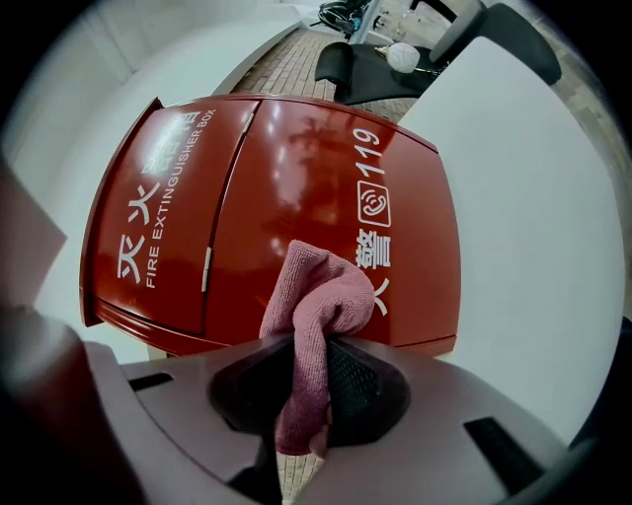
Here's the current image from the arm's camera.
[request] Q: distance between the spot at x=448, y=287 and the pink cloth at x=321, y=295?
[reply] About 6.6 in
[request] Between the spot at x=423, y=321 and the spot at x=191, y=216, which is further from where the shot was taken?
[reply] The spot at x=423, y=321
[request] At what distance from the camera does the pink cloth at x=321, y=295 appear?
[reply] About 3.8 in
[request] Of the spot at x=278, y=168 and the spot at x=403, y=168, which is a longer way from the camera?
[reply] The spot at x=403, y=168
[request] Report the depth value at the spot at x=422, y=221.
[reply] About 5.8 in
